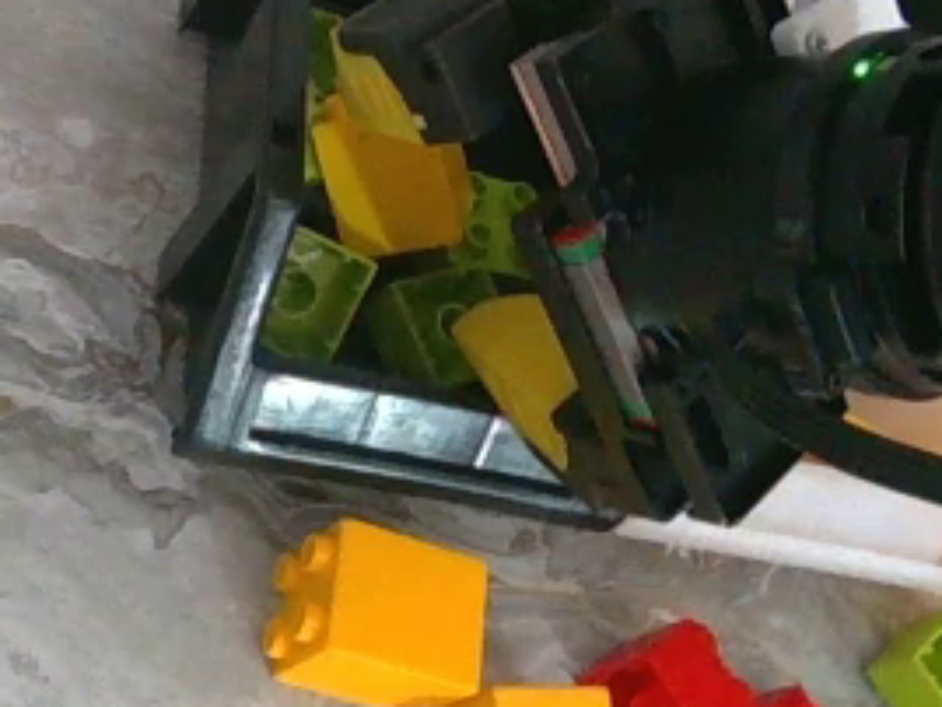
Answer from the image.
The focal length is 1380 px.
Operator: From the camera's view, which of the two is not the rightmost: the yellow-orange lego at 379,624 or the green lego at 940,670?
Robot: the yellow-orange lego
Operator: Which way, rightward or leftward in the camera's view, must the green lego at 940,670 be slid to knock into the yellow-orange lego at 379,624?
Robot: leftward
